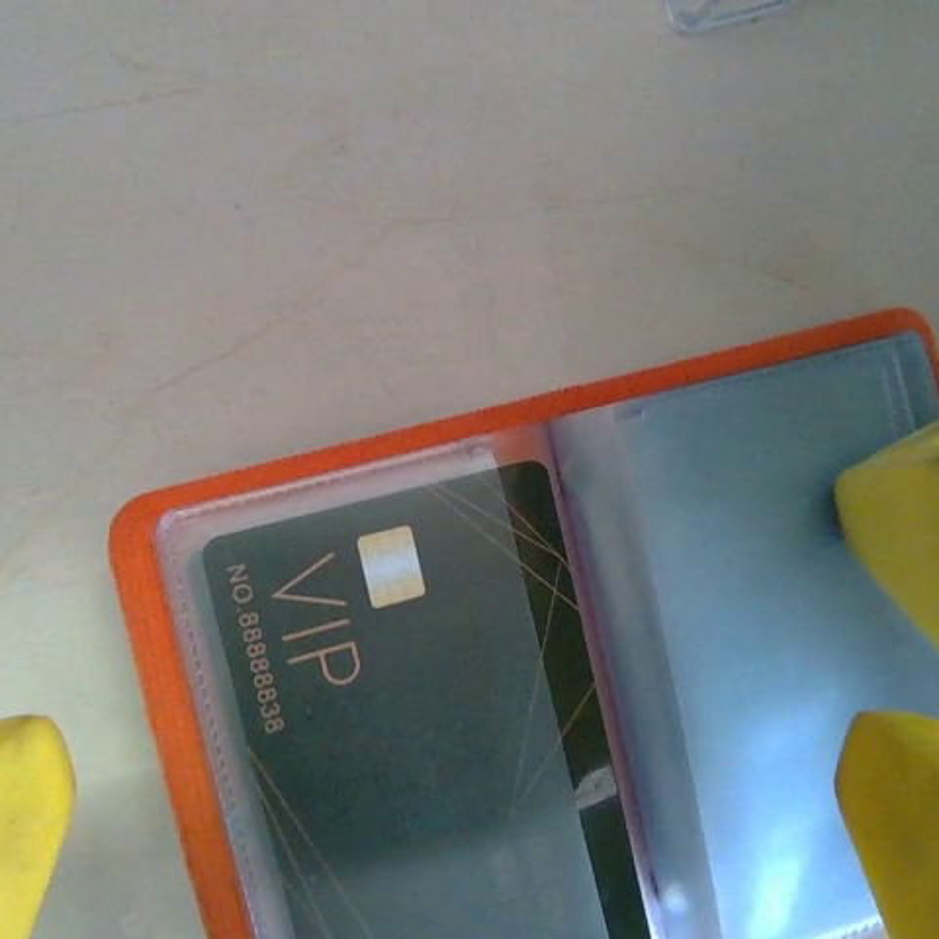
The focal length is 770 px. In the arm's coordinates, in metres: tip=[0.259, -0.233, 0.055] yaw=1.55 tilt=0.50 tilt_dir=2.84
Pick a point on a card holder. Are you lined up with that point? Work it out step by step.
Card holder: at (137, 566)
Where the gripper would land: (425, 697)
Error right in the image ≈ -0.045 m
Error up in the image ≈ 0.021 m
Image right, in the arm's axes = (cos(yaw), sin(yaw)) = (cos(1.55), sin(1.55)) = (0.021, 1.000)
Image up, in the arm's axes = (-sin(yaw), cos(yaw)) = (-1.000, 0.021)
Move = error right × image right + error up × image up = -0.045 × (0.021, 1.000) + 0.021 × (-1.000, 0.021) = (-0.022, -0.045) m
New position = tip + move = (0.259, -0.233) + (-0.022, -0.045) = (0.237, -0.278) m
Distance to move = √((-0.022)² + (-0.045)²) = 0.050 m
Lined up (within 0.02 m)? 0.050 ≥ 0.02, so no
